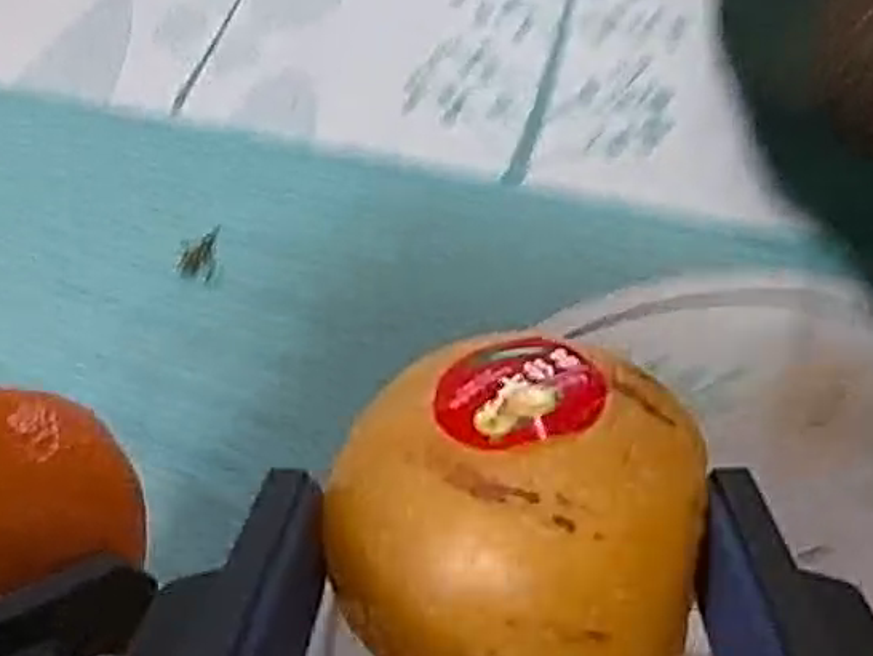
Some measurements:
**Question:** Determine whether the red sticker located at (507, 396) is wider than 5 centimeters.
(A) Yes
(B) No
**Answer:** (B)

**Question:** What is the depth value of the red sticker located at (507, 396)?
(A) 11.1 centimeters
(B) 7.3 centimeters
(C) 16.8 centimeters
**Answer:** (A)

